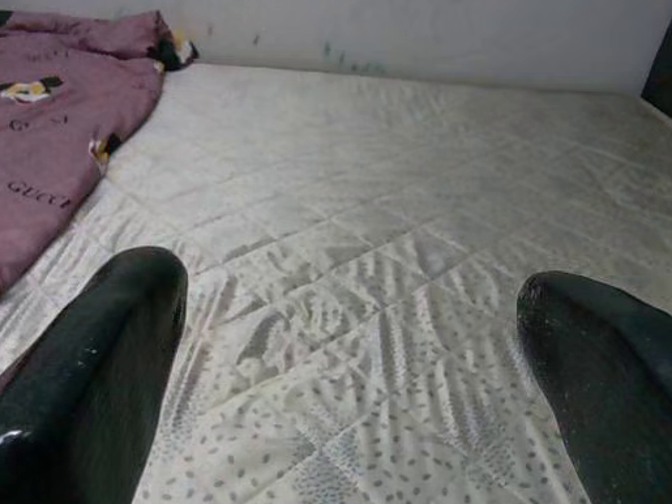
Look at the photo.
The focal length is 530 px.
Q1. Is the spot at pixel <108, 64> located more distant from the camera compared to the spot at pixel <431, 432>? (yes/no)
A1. yes

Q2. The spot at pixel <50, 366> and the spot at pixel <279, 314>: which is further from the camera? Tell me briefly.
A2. I think the spot at pixel <279, 314>.

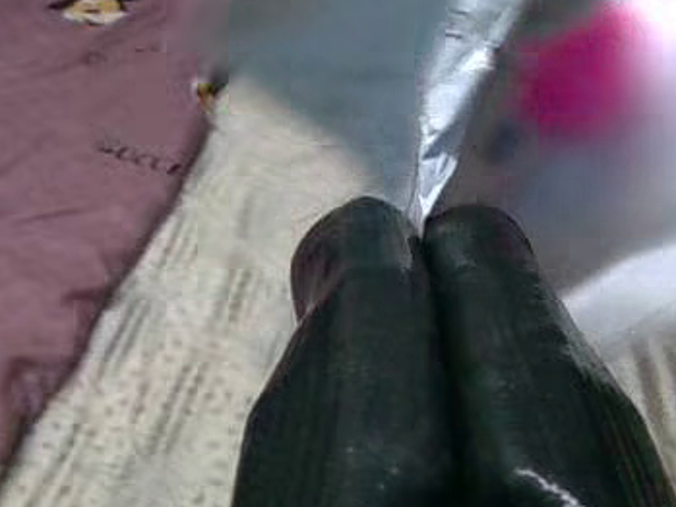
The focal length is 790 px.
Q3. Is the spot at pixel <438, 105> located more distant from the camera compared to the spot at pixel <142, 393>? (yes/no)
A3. no

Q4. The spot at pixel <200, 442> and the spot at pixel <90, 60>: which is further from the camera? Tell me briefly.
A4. I think the spot at pixel <90, 60>.

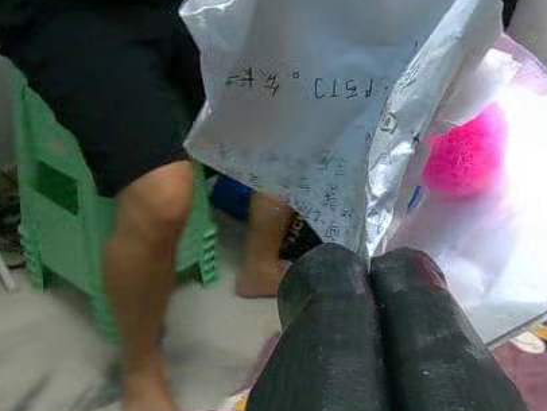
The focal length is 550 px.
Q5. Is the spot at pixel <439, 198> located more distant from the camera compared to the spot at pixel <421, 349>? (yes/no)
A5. yes

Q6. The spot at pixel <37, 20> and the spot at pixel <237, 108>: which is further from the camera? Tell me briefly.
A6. I think the spot at pixel <37, 20>.

